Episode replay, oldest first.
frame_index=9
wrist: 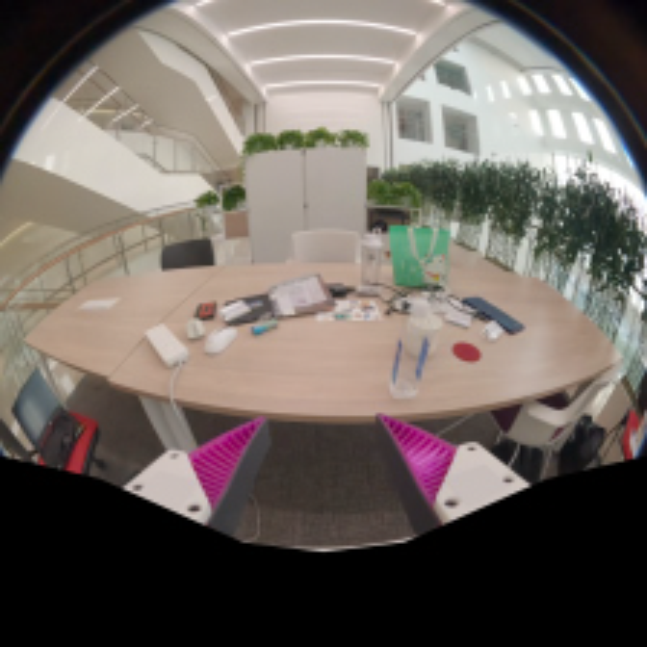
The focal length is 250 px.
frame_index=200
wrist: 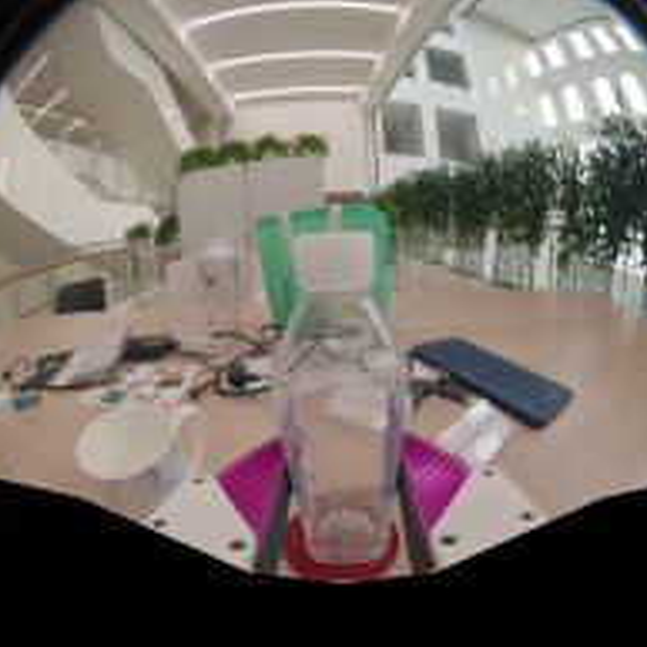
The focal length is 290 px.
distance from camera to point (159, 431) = 19 cm
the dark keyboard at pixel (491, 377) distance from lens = 37 cm
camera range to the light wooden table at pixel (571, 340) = 48 cm
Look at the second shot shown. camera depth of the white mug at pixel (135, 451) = 19 cm
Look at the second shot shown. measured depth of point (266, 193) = 270 cm
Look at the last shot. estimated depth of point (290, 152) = 274 cm
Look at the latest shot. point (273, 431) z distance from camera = 32 cm
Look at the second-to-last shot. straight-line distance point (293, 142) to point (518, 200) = 294 cm
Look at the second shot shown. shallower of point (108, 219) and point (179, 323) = Point (179, 323)
